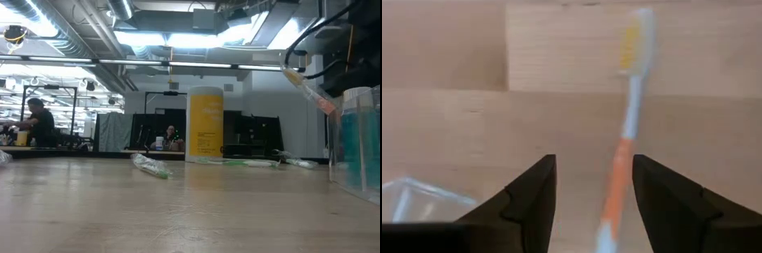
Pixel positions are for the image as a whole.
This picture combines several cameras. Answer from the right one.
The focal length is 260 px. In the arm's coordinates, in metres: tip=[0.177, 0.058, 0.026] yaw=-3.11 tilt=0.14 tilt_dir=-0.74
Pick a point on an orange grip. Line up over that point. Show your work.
Orange grip: pixel (618, 176)
Spot straight below the gripper: (599, 136)
Offset right in the picture ≈ 0.011 m
Offset up in the picture ≈ -0.024 m
Picture right, in the arm's axes = (cos(yaw), sin(yaw)) = (cos(-3.11), sin(-3.11)) = (-1.000, -0.032)
Picture up, in the arm's axes = (-sin(yaw), cos(yaw)) = (0.032, -1.000)
Move = offset right · picture right + offset up · picture up = 0.011 · (-1.000, -0.032) + (-0.024) · (0.032, -1.000) = (-0.012, 0.024) m
New position = tip + move = (0.177, 0.058) + (-0.012, 0.024) = (0.165, 0.082) m
Length of the move = √((-0.012)² + 0.024²) = 0.027 m
Lined up before the move (within 0.02 m)? 0.027 ≥ 0.02, so no
